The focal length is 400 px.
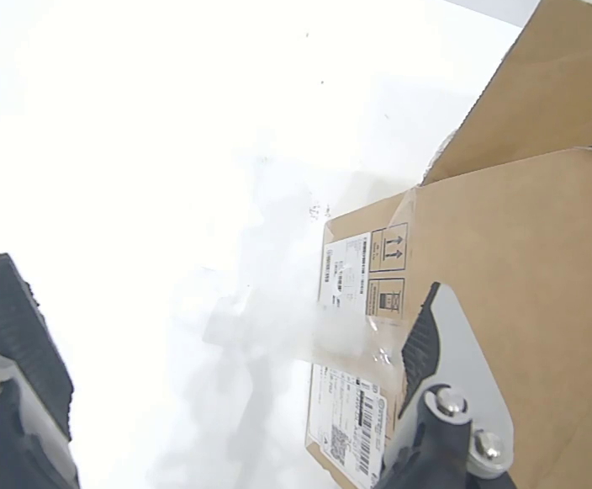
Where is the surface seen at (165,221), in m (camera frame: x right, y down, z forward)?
(-0.127, -0.023, 0.383)

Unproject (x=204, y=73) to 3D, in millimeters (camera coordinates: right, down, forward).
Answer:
(-93, -175, 409)

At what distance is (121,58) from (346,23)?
0.819 feet

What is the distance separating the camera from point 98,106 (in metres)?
0.371

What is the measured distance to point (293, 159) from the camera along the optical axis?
0.433 metres

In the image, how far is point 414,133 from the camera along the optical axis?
1.586ft

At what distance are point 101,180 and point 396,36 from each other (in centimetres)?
36.5

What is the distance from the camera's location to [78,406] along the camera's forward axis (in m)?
0.340

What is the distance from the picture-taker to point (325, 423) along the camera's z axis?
1.233 feet

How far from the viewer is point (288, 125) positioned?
43.4cm

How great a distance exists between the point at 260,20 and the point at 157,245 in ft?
0.862

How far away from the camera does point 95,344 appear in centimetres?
35.0

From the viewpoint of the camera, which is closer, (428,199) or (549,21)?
(549,21)

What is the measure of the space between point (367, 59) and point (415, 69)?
61 millimetres

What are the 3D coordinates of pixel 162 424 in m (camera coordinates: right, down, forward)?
(-0.127, 0.174, 0.364)

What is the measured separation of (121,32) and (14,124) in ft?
0.458

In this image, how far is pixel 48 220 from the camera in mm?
346

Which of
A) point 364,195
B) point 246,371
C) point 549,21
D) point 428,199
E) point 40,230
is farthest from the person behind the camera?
point 364,195

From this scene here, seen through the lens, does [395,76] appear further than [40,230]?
Yes

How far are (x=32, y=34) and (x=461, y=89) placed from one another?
1.540ft

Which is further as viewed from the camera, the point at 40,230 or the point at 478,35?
the point at 478,35

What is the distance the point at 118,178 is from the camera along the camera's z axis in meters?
0.372

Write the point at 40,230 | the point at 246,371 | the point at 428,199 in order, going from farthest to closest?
the point at 246,371
the point at 40,230
the point at 428,199
